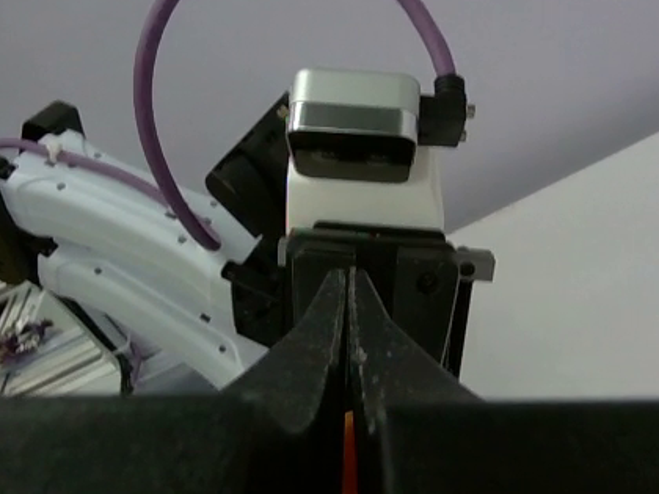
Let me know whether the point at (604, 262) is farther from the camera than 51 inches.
No.
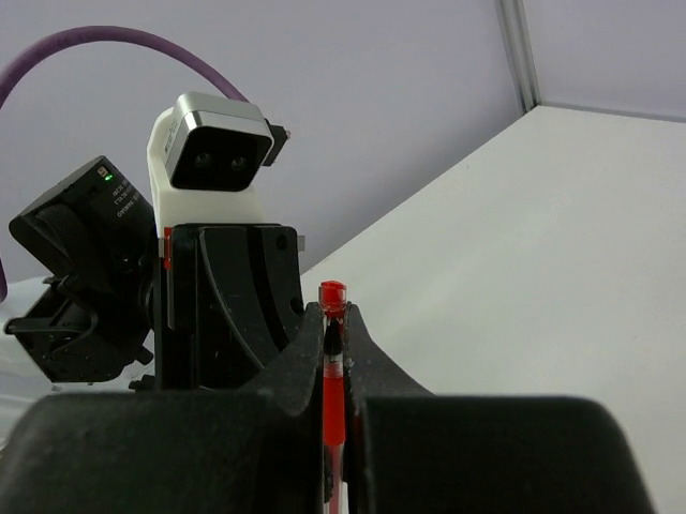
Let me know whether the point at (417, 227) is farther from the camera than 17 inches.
Yes.
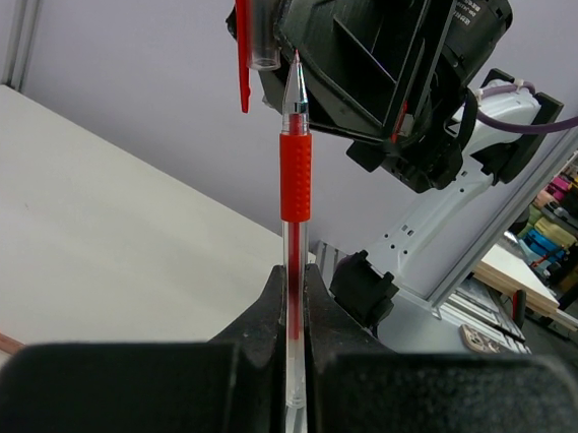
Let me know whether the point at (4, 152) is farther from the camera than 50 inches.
No.
